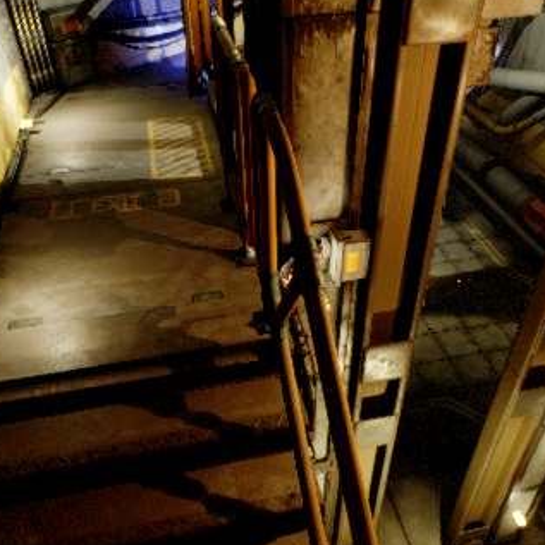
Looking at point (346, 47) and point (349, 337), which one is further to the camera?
point (349, 337)

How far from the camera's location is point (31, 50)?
6.01m

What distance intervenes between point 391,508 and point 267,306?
6873mm

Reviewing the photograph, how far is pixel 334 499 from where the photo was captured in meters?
6.41

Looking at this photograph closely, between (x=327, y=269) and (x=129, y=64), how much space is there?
14.8 feet

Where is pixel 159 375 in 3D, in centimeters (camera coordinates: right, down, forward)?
(-63, 58, 307)

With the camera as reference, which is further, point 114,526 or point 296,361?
point 296,361

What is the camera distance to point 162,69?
22.9 ft

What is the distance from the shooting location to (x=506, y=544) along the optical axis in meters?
8.15

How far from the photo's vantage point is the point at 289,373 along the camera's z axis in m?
2.93

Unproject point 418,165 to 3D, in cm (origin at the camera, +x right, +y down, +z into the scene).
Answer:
(105, -76, 394)

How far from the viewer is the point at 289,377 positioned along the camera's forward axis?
292 cm

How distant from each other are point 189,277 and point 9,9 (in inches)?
162

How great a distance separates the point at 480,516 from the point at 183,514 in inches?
248

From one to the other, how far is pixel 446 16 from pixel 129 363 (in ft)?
8.74

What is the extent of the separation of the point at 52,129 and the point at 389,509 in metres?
7.23

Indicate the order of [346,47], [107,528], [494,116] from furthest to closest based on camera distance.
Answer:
[494,116] > [346,47] > [107,528]

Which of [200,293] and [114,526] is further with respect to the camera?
[200,293]

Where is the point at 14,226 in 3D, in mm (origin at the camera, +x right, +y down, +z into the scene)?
(-1945, -349, 4173)

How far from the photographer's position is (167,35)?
7.17 m

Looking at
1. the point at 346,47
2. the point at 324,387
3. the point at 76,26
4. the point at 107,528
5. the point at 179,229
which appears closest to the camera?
the point at 324,387

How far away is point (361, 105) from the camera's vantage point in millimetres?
3406

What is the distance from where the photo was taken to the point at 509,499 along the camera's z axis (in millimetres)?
7222
